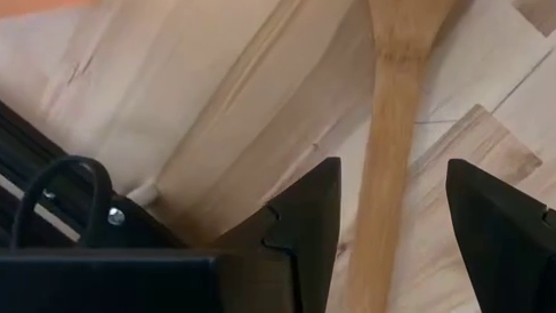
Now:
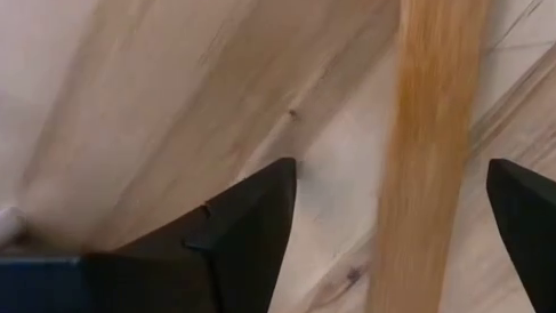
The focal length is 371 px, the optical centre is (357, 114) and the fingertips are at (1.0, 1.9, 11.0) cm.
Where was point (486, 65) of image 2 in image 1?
[420, 130]
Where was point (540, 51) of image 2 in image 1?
[450, 125]
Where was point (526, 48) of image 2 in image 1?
[443, 122]
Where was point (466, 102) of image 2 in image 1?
[406, 150]
